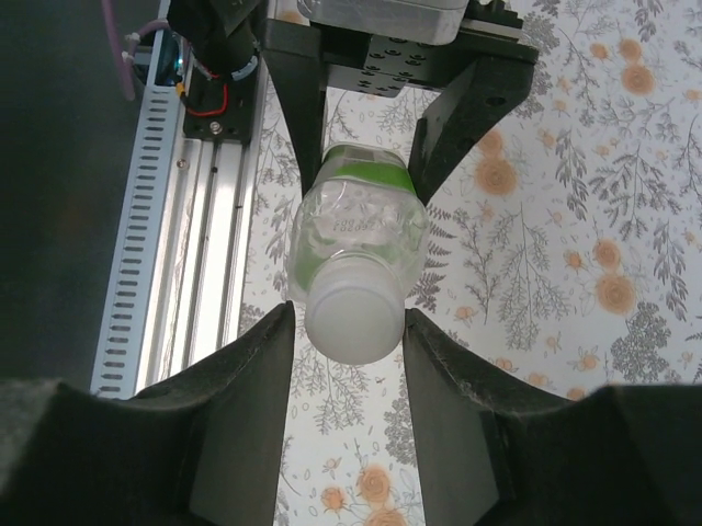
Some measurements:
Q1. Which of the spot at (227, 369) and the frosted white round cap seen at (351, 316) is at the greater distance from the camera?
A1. The frosted white round cap seen at (351, 316).

